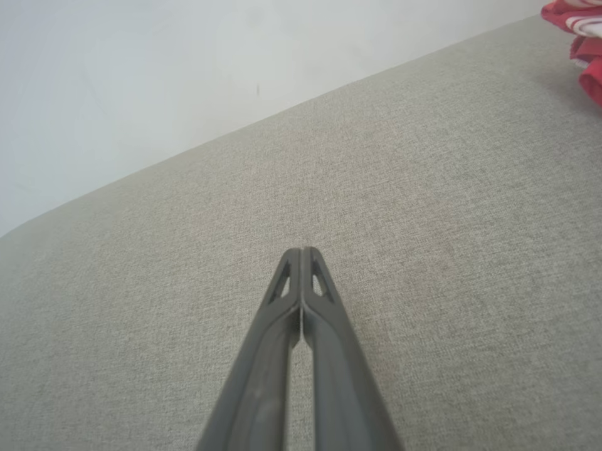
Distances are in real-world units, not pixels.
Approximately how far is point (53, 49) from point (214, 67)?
27.1 cm

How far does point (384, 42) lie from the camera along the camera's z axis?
1.711 ft

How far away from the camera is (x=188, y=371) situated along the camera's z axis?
0.527 feet

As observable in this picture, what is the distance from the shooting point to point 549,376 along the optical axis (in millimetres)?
103

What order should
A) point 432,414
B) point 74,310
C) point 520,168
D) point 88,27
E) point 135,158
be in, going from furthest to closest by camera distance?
point 135,158
point 88,27
point 74,310
point 520,168
point 432,414

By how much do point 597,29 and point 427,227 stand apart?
141mm

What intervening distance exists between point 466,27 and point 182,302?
58.9 cm

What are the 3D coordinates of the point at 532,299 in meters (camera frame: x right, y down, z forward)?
(0.097, 0.031, 0.121)

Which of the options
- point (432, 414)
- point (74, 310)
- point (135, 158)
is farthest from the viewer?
point (135, 158)

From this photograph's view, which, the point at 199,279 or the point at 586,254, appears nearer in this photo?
the point at 586,254

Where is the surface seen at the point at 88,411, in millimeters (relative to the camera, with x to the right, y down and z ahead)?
(-121, 106, 168)

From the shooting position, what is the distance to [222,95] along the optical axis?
1.892 feet

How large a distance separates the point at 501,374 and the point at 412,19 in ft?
1.831

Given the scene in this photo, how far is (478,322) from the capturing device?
0.407 ft

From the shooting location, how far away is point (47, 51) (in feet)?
1.771

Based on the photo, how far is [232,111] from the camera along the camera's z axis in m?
0.593

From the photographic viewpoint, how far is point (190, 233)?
248 mm

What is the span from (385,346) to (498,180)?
0.114 m

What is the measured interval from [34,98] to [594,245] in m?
0.806

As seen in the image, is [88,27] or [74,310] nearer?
[74,310]

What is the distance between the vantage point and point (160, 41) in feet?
1.738

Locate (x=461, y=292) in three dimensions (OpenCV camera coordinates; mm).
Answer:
(73, 30, 135)

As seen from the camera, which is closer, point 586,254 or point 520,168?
point 586,254
